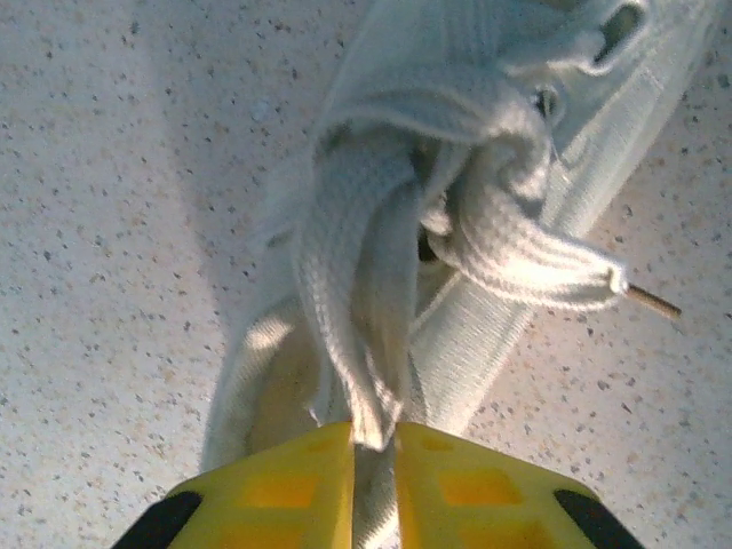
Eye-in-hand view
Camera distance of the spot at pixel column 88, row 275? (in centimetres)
19.7 cm
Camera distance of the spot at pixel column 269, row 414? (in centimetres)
11.0 cm
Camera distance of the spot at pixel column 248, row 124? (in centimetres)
17.9 cm
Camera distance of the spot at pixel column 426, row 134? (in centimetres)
7.8 cm
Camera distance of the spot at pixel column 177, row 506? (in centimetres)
6.1 cm
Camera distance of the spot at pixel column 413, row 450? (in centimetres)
7.7 cm
